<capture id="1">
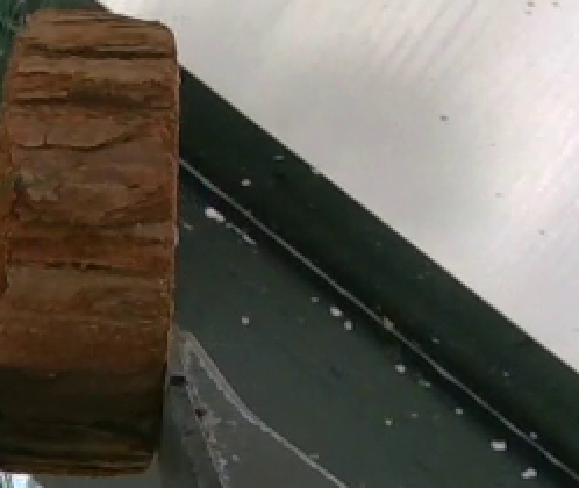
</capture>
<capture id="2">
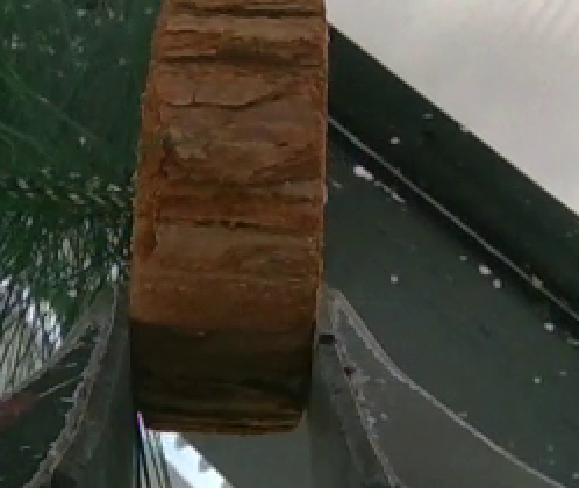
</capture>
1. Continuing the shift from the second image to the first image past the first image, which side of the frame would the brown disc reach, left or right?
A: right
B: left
B
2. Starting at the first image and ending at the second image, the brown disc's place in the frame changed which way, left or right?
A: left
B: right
B
